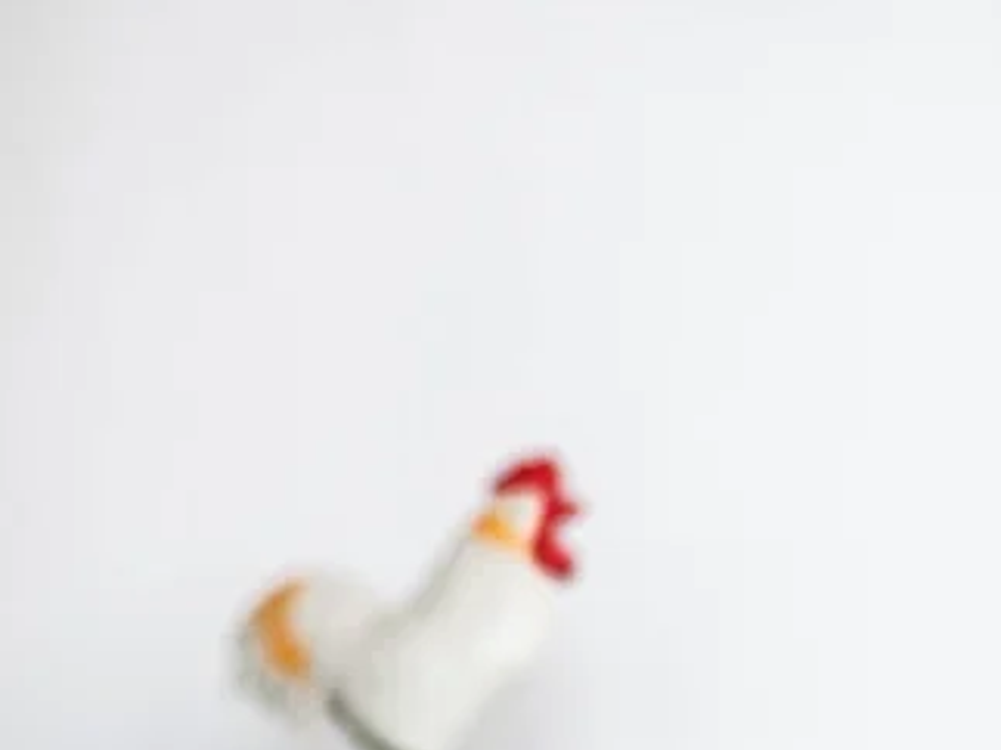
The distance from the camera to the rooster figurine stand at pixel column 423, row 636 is 0.703m.
